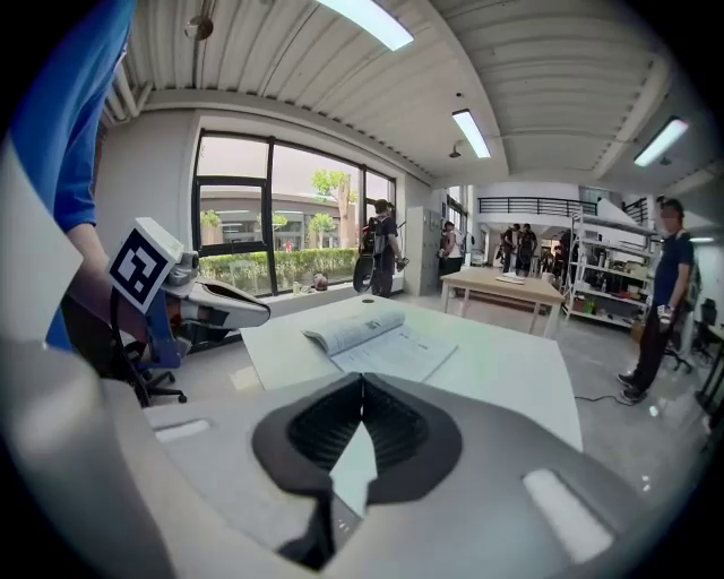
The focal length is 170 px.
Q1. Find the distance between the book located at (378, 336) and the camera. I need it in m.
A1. 0.439 m

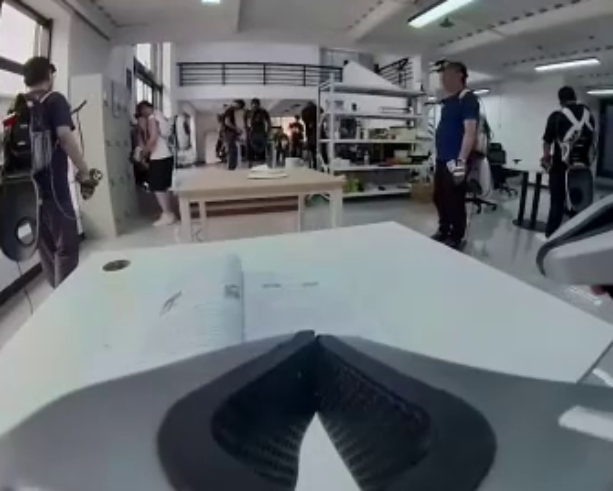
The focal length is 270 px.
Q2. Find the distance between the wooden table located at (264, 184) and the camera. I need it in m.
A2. 1.591 m

